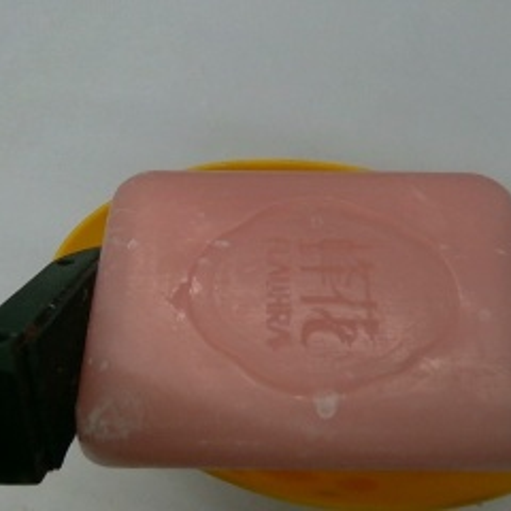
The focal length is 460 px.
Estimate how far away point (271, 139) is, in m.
0.188
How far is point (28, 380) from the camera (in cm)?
6.6
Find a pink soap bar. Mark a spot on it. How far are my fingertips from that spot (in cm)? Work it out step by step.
Where the fingertips would meet: at (299, 282), depth ≈ 11.2 cm
Pink soap bar: at (318, 331), depth ≈ 7.1 cm
Ahead = object depth - fingertip depth = 7.1 - 11.2 = -4.1 cm
Right of the fingertips ≈ 0.0 cm
Down from the fingertips ≈ 0.5 cm
Straight-line distance = sqrt(ahead^2 + right^2 + down^2) = sqrt((-4.1)^2 + 0.0^2 + 0.5^2) = 4.1 cm
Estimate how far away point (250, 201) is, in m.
0.081
